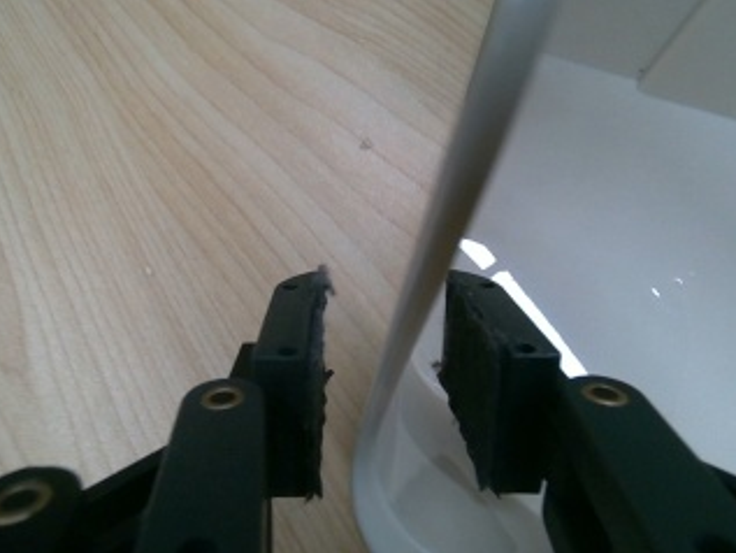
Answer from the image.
Q: Which is nearest the camera out of the point at [672, 263] and the point at [300, 24]?
Options: the point at [672, 263] | the point at [300, 24]
A: the point at [672, 263]
Q: Checking: how far is the white drawer at pixel [667, 231] from the point at [198, 36]?
Options: 7.7 centimeters | 16.1 centimeters
A: 16.1 centimeters
Q: how far the point at [319, 298] from the point at [249, 486]
Options: 4.3 centimeters | 2.4 centimeters
A: 4.3 centimeters
Q: how far is the point at [300, 24] from the point at [219, 447] in real life
Options: 11.3 centimeters | 7.9 centimeters | 5.5 centimeters | 16.3 centimeters
A: 16.3 centimeters
Q: Depth of the white drawer at pixel [667, 231] from the viewer?
Options: 14.0 centimeters | 20.4 centimeters
A: 14.0 centimeters
Q: Would the point at [38, 240] be farther from the viewpoint than the point at [198, 36]?
Options: No | Yes
A: No
Q: i need the depth for the point at [219, 447]
Options: 9.9 centimeters | 5.8 centimeters
A: 5.8 centimeters
